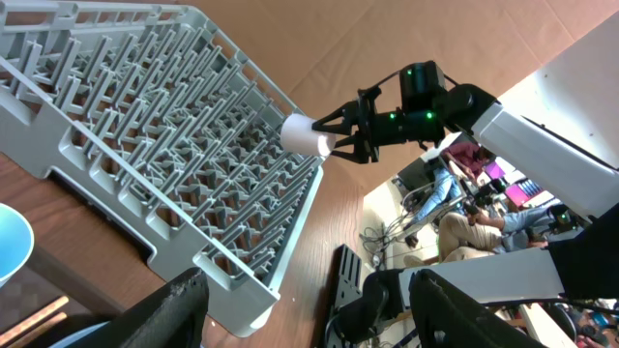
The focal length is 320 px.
> Is 10cm more than the distance from the fingertips to the light-blue cup?
1. No
2. Yes
1
